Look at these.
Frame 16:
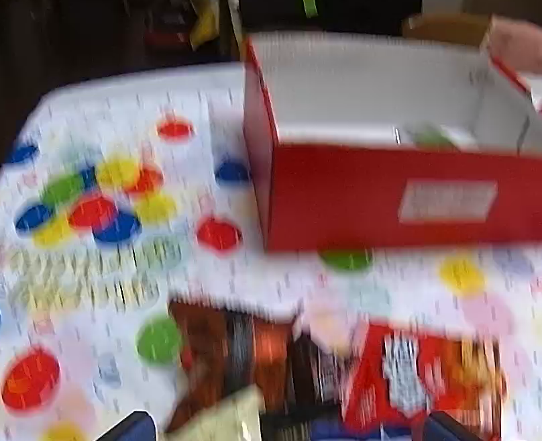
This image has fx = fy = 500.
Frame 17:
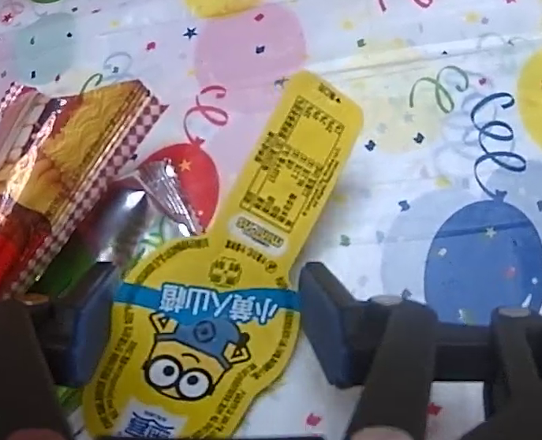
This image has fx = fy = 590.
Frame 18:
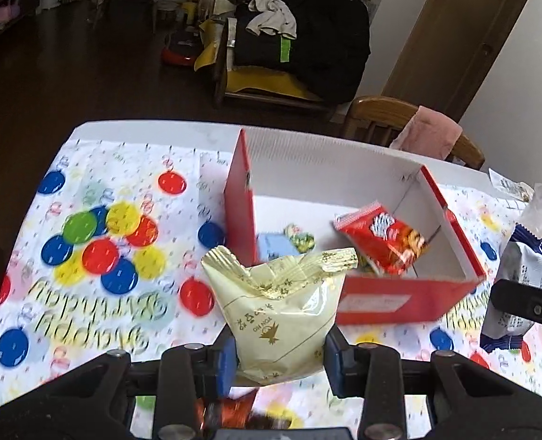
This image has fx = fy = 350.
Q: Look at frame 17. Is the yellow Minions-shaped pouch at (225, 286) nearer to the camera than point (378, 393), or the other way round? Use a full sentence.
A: Of point (378, 393) and the yellow Minions-shaped pouch at (225, 286), nearest the camera position is point (378, 393).
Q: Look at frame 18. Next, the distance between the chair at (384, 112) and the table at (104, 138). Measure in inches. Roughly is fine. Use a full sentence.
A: Taking depth into account, the chair at (384, 112) and the table at (104, 138) are 28 inches apart.
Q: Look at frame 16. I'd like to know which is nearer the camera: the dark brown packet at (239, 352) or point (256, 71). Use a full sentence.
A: Checking the dark brown packet at (239, 352) against point (256, 71), the one with less depth is the dark brown packet at (239, 352).
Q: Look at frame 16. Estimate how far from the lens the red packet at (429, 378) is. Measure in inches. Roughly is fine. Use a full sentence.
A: The distance between the lens and the red packet at (429, 378) is 11 inches.
